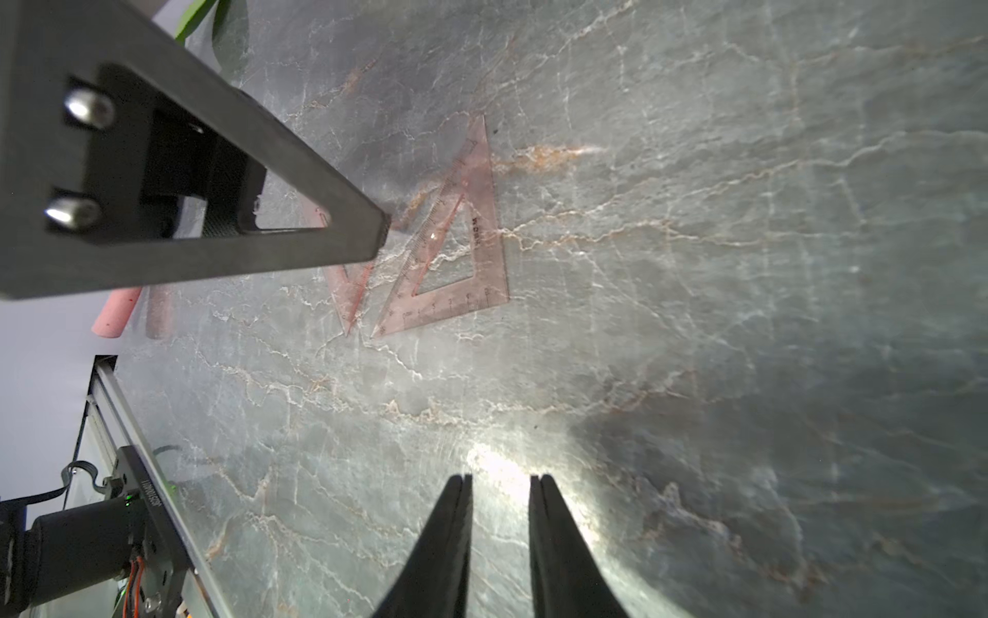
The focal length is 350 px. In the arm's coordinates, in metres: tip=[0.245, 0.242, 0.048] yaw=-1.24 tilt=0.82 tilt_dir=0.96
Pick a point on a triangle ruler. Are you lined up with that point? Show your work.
Triangle ruler: at (409, 310)
Where the gripper would land, going straight down: (553, 465)
Offset right in the picture ≈ -0.074 m
Offset up in the picture ≈ 0.059 m
Picture right, in the arm's axes = (cos(yaw), sin(yaw)) = (cos(-1.24), sin(-1.24)) = (0.325, -0.946)
Picture up, in the arm's axes = (-sin(yaw), cos(yaw)) = (0.946, 0.325)
Move = offset right · picture right + offset up · picture up = -0.074 · (0.325, -0.946) + 0.059 · (0.946, 0.325) = (0.032, 0.089) m
New position = tip + move = (0.245, 0.242) + (0.032, 0.089) = (0.277, 0.331) m
Distance to move = √(0.032² + 0.089²) = 0.095 m
Lined up (within 0.02 m)? 0.095 ≥ 0.02, so no
